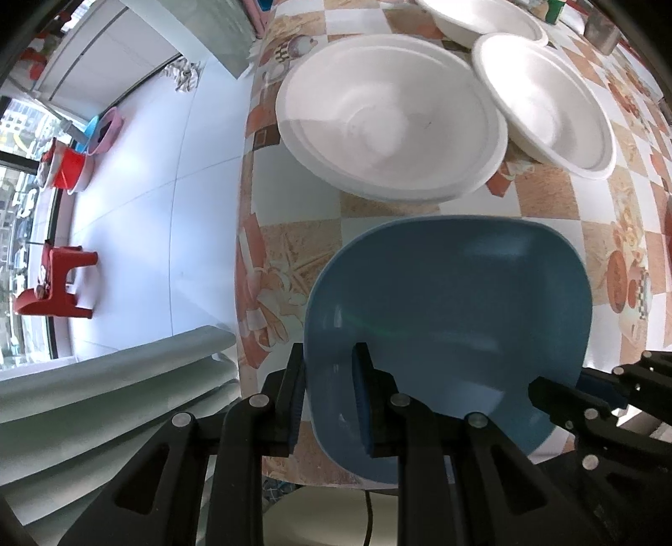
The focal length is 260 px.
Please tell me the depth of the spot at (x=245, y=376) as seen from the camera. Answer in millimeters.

About 204 mm.

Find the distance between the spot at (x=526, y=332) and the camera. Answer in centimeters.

About 12.2 cm.

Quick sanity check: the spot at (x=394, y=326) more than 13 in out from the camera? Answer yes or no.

No.

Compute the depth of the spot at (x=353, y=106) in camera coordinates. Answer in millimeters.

About 157 mm.

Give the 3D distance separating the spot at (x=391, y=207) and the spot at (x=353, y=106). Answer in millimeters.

About 82 mm.

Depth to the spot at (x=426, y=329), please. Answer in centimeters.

About 14.1 cm.

